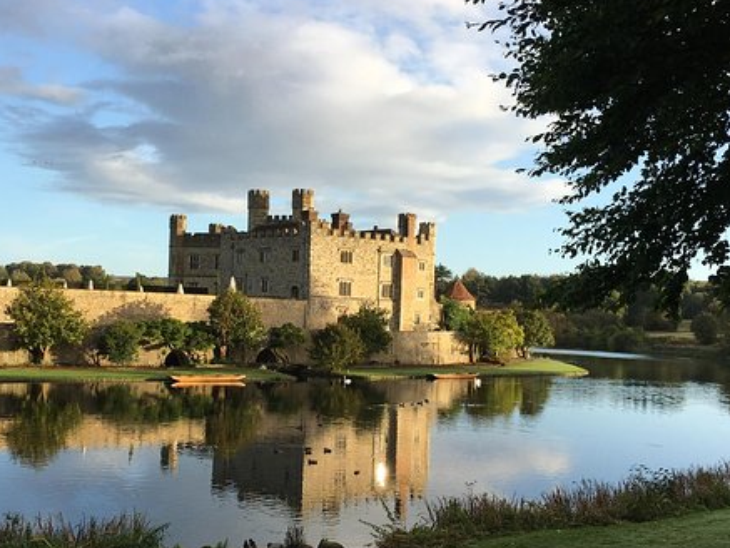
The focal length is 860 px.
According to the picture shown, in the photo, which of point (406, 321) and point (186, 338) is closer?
point (186, 338)

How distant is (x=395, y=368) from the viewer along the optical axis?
62800 millimetres

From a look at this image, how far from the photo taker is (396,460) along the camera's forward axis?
1020 inches

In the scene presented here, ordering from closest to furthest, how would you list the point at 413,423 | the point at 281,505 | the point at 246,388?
the point at 281,505 < the point at 413,423 < the point at 246,388

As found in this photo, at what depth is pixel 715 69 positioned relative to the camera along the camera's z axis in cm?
862

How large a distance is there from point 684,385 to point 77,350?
39807 millimetres

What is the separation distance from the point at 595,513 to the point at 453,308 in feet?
199

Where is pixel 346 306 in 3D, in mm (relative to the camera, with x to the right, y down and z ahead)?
(-1442, 2524, 66058)

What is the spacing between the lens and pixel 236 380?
48.3 m

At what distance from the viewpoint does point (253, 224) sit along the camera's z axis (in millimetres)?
70298

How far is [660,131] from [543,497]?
1100cm

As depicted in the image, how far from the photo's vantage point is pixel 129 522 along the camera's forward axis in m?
15.8

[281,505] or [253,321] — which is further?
[253,321]

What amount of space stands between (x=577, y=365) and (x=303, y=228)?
2957 cm

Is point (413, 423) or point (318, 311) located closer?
point (413, 423)

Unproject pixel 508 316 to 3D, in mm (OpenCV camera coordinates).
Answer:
(12027, 3607, 72929)

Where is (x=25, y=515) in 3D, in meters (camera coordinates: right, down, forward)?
(-6.82, 4.86, 16.80)

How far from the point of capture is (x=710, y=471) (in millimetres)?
20399

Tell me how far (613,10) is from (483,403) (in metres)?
37.0

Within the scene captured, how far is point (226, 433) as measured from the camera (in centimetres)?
2934

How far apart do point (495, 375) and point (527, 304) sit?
52.8 metres

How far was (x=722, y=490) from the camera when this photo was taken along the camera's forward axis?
17133 millimetres

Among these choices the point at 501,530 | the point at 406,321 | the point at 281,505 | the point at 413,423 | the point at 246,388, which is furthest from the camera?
the point at 406,321
